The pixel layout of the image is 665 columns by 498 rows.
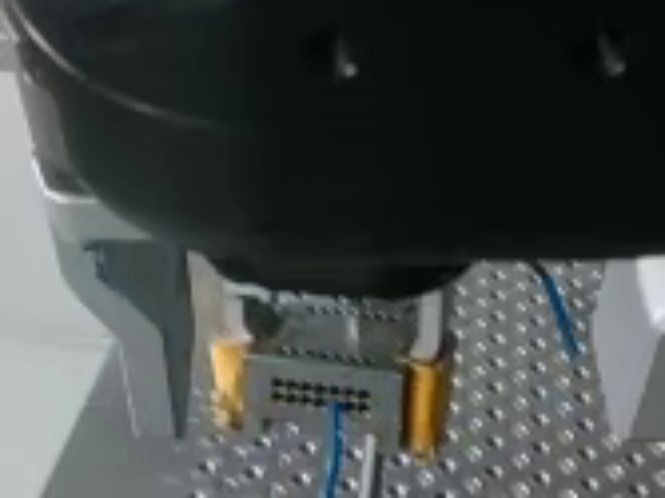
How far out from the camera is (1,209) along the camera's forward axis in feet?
5.295

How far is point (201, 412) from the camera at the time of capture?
0.528 metres

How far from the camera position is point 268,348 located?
355 mm

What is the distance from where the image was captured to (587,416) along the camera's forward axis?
1.792 feet

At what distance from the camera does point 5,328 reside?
1722 mm

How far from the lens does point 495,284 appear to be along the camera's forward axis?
63.7 centimetres

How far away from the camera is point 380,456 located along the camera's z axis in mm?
453

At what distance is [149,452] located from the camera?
19.90 inches

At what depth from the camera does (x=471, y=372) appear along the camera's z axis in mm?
571
